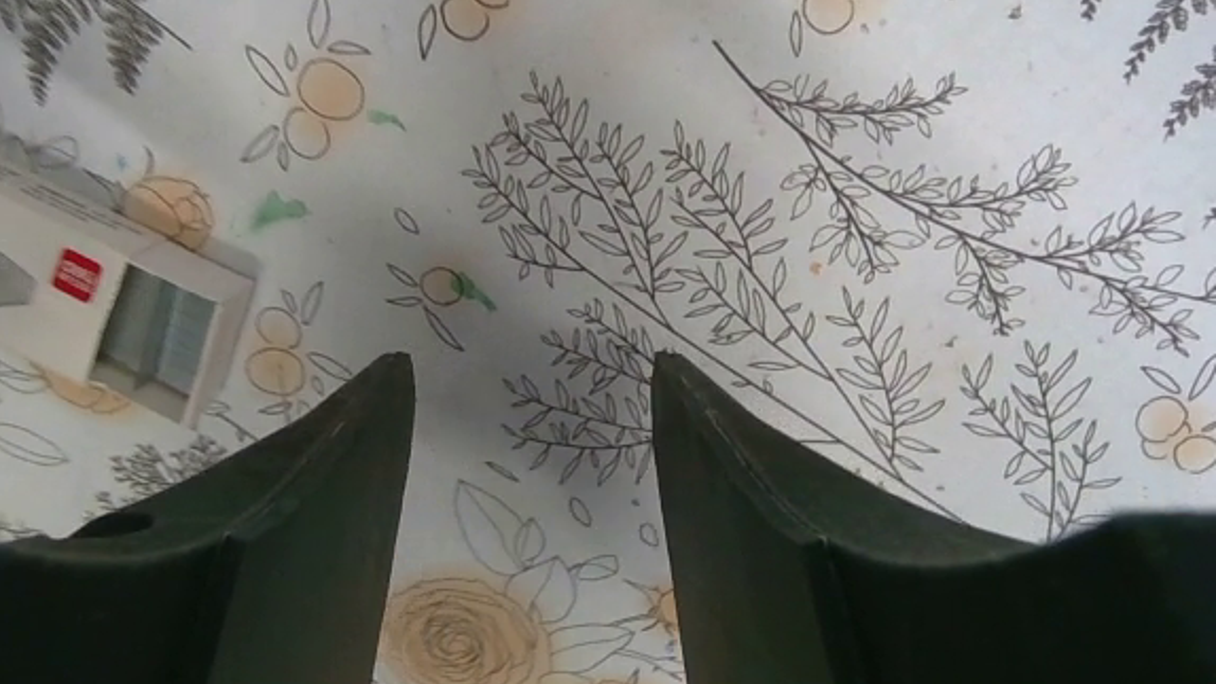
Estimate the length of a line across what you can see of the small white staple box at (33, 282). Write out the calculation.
True size ≈ 3.2 cm
Edge pixels: (4, 343), (77, 195)
Size in pixels = √((77 − 4)² + (343 − 195)²) = 165 px
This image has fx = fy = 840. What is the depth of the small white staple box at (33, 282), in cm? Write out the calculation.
Depth = focal length × true size ÷ size in pixels = 840 × 3.2 ÷ 165 = 16.3 cm
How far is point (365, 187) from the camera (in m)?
0.161
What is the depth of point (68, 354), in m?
0.161
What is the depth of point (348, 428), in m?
0.105
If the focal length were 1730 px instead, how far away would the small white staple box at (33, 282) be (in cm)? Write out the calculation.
Depth = focal length × true size ÷ size in pixels = 1730 × 3.2 ÷ 165 = 33.6 cm
